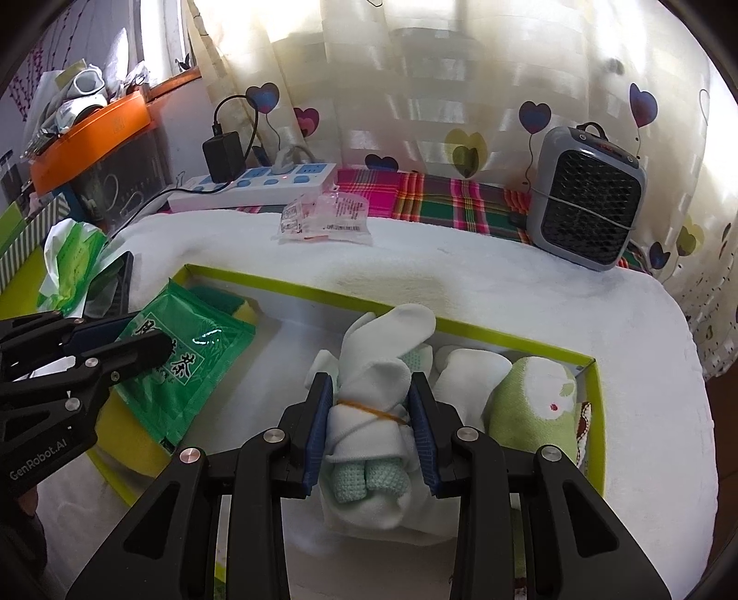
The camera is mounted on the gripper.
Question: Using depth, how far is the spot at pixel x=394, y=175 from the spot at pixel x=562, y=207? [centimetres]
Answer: 22.9

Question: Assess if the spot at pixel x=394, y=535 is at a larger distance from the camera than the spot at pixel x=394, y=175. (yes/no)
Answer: No

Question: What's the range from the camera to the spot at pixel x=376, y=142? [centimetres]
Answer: 33.3

